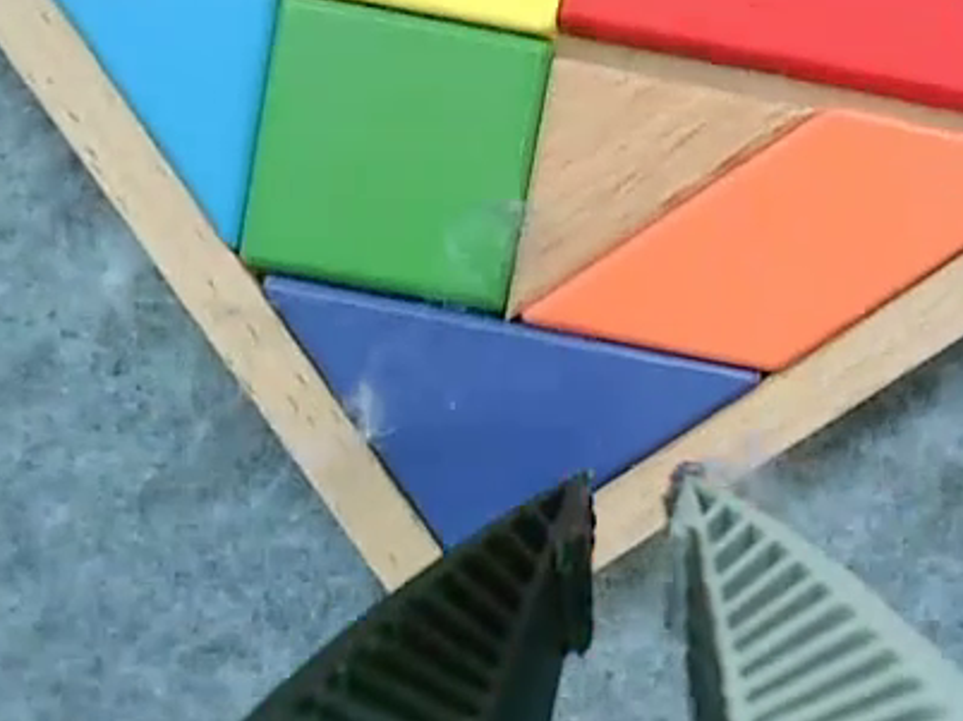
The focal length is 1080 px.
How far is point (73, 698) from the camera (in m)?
0.155
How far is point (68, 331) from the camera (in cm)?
15.0
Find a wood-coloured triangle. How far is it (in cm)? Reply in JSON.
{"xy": [638, 147], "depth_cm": 13.9}
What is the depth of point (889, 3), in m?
0.137
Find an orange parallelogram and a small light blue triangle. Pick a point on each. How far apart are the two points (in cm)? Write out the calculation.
Orange parallelogram: pixel (806, 233), depth ≈ 14.0 cm
Small light blue triangle: pixel (166, 39), depth ≈ 13.8 cm
Offset in the image plane ≈ 8.5 cm
Depth offset = 14.0 - 13.8 = 0.2 cm
Straight-line distance = √(offset in the image plane² + depth offset²) = √(8.5² + 0.2²) = 8.5 cm
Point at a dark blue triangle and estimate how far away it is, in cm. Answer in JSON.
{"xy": [504, 403], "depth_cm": 14.4}
